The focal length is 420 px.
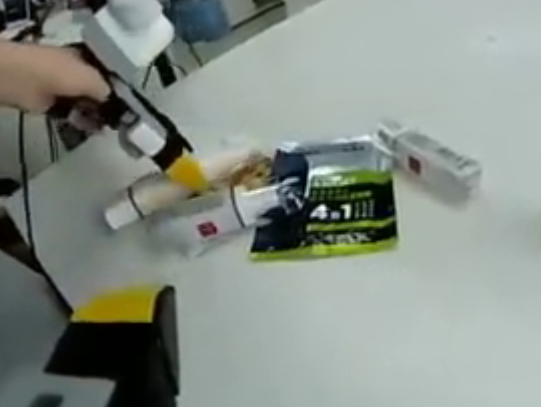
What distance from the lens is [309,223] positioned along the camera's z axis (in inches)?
13.42

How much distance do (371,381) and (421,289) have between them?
7.3 centimetres

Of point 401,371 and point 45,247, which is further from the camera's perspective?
point 45,247

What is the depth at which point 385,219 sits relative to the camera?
31.8 cm

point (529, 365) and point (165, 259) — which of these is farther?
point (165, 259)

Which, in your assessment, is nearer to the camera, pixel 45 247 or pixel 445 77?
pixel 45 247

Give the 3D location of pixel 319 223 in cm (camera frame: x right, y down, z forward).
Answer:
(3.9, 1.6, 33.7)

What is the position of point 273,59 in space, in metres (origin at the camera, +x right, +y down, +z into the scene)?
(0.001, -0.240, 0.679)

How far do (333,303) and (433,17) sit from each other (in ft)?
1.95

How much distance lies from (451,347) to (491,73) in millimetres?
366

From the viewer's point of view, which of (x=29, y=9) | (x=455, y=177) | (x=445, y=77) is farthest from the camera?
(x=29, y=9)

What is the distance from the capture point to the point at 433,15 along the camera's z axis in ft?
2.15

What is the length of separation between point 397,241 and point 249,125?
273 mm

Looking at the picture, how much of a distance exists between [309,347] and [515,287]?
0.444ft

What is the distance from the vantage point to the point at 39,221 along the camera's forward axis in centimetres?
47.6

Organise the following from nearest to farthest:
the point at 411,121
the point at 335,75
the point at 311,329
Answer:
the point at 311,329
the point at 411,121
the point at 335,75

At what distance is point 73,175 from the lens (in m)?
0.55

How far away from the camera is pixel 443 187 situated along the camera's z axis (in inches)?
12.31

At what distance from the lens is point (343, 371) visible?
23.7cm

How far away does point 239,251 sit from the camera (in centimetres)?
34.7

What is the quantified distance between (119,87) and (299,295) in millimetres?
219

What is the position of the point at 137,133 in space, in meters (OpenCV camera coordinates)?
(-0.116, -0.054, 0.348)

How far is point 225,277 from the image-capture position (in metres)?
0.33
